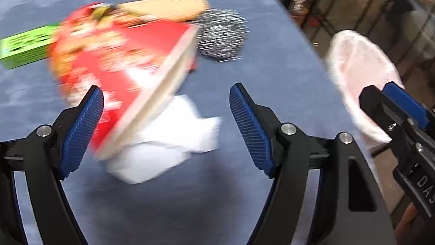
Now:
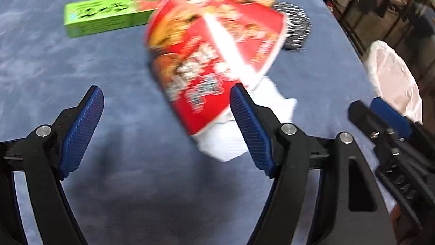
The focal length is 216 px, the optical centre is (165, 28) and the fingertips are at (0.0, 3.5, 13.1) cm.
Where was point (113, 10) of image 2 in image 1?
[38, 41]
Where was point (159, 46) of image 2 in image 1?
[55, 77]
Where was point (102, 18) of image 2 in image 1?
[29, 49]
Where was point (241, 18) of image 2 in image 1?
[125, 44]
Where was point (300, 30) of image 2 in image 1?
[232, 37]
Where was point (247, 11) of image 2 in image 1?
[135, 34]
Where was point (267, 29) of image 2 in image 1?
[155, 52]
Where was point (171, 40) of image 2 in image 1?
[59, 72]
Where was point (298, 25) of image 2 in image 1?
[230, 32]
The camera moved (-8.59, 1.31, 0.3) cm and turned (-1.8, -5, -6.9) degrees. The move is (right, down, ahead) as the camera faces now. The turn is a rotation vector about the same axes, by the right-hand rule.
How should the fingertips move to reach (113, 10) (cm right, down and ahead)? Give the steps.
Match in image 1: (38, 41)
Lens distortion: too large to triangulate
Depth ≈ 26.9 cm
Right of the camera ≈ -6.6 cm
Down from the camera ≈ -2.4 cm
Offset = (right, down, depth) - fingertips = (-6.6, -2.4, 26.9) - (0.0, 3.5, 13.1) = (-6.6, -5.9, 13.8) cm
Would the fingertips close on that exact spot? no
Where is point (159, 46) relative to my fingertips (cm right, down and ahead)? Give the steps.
Match in image 1: (55, 77)
Lens distortion: too large to triangulate
Depth ≈ 19.5 cm
Right of the camera = (x - centre x) × depth / focal length = (159 - 165) × 19.5 / 216 = -0.5 cm
Down from the camera = (y - centre y) × depth / focal length = (46 - 28) × 19.5 / 216 = 1.6 cm
Offset = (right, down, depth) - fingertips = (-0.5, 1.6, 19.5) - (0.0, 3.5, 13.1) = (-0.5, -1.9, 6.4) cm
Would the fingertips close on that exact spot? no
